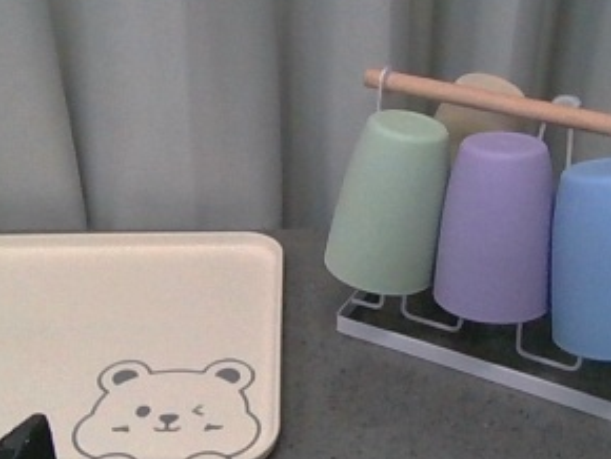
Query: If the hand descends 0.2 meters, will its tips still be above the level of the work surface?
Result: yep
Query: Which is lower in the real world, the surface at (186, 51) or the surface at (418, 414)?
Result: surface at (418, 414)
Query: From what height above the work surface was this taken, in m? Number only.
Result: 0.366
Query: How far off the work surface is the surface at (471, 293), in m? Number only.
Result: 0.078
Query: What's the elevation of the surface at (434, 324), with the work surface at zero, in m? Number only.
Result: 0.016
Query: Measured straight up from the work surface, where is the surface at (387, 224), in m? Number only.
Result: 0.109
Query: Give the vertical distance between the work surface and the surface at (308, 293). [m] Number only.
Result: 0.000
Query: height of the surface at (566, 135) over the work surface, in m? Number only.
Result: 0.158
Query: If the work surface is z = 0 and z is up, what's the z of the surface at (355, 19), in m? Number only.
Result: 0.191
